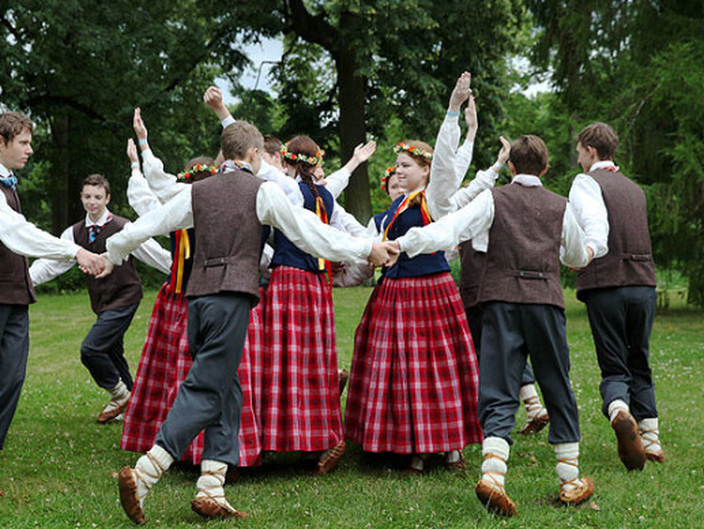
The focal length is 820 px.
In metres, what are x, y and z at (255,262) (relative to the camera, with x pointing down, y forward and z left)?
(-0.01, 4.26, 0.50)

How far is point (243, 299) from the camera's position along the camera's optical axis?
422 cm

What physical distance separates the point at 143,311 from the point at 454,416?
12.4 m

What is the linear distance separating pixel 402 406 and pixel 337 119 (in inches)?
715

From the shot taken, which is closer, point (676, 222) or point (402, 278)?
point (402, 278)

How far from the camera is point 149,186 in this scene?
19.1ft

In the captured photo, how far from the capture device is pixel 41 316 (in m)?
15.9

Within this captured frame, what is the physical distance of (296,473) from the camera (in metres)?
5.33

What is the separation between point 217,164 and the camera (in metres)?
5.51

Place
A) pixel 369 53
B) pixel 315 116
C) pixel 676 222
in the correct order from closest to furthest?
pixel 676 222 → pixel 369 53 → pixel 315 116

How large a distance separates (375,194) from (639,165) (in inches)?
985

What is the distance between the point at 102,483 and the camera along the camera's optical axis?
4.98m

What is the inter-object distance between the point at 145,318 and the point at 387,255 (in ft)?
38.1

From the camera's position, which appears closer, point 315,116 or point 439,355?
point 439,355

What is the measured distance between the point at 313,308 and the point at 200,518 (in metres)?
1.56

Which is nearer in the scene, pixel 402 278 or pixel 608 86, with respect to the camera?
pixel 402 278

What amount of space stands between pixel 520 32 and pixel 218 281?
20.9 metres

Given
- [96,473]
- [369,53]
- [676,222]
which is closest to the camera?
[96,473]

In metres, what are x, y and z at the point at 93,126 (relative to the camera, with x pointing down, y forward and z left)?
(-4.07, 24.08, 7.63)

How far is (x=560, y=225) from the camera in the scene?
4.49 metres

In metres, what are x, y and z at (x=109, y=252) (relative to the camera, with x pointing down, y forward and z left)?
(-0.06, 4.60, 1.36)

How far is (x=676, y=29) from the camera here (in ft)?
48.7

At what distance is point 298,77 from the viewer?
77.7 feet
